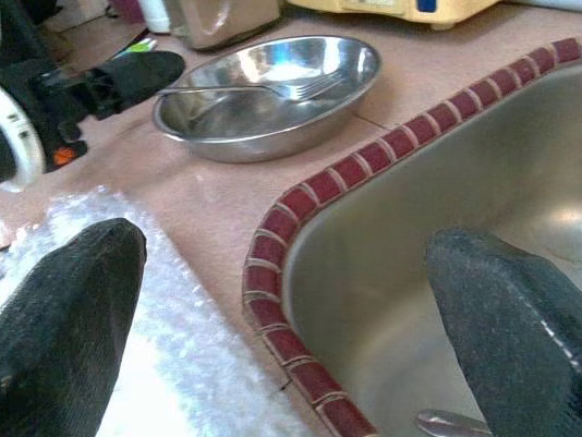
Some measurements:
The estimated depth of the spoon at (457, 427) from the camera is 29 centimeters.
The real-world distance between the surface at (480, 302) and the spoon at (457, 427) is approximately 25 centimeters.
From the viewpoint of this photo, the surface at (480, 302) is 8 centimeters away.
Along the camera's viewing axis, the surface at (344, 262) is 28 centimeters out.
